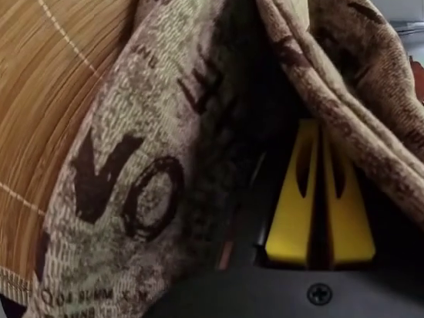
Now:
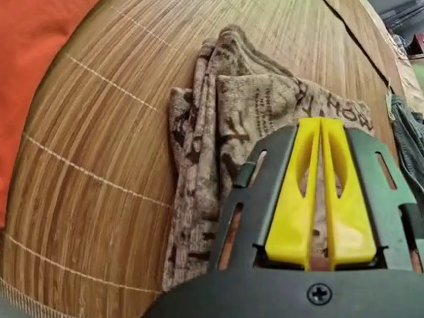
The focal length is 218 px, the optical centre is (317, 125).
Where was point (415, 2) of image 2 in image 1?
[406, 24]
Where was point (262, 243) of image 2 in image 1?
on the gripper
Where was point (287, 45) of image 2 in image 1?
out of view
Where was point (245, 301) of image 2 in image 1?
on the gripper
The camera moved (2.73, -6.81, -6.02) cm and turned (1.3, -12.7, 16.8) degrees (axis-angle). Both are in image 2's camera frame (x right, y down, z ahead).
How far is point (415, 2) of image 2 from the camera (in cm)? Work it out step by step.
Same point in image 1: (406, 24)
Lens distortion: too large to triangulate
Depth ≈ 241.4 cm
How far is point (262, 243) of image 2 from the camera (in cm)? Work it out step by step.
Same point in image 1: it moves with the camera, so can't triangulate
Depth ≈ 6.3 cm
